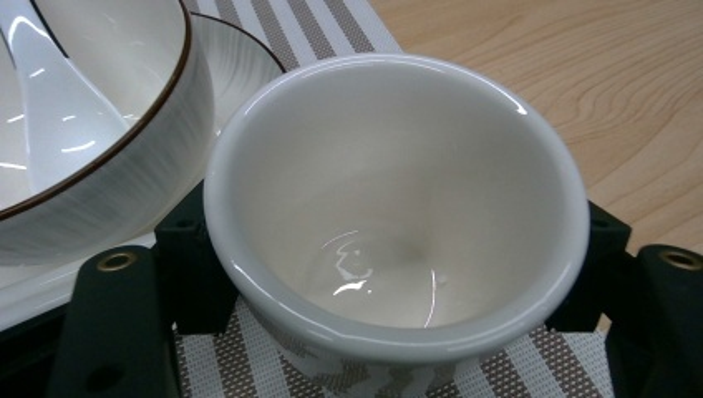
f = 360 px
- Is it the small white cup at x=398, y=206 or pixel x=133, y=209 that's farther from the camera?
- Looks like the small white cup at x=398, y=206.
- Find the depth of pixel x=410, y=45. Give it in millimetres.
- Roughly 217 mm.
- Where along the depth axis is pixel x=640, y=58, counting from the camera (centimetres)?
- Roughly 20.4 cm from the viewpoint.
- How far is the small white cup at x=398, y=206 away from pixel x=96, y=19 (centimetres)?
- I'd say 14.0 cm.
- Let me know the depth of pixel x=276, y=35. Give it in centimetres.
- It's about 22.7 cm away.
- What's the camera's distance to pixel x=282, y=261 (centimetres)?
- Roughly 11.5 cm.
